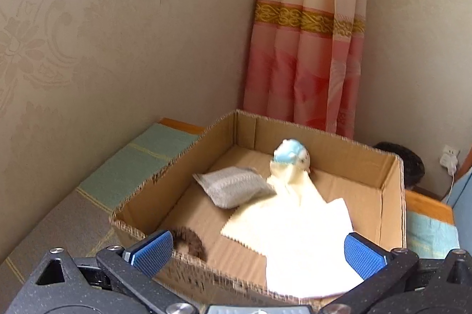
| the small blue-and-white plush at (290, 152) width | 1.8 inches |
| Euclidean the white cloth at (300, 233)–the small blue-and-white plush at (290, 152) | 4.3 inches |
| nearer of the small blue-and-white plush at (290, 152) and the white cloth at (300, 233) | the white cloth |
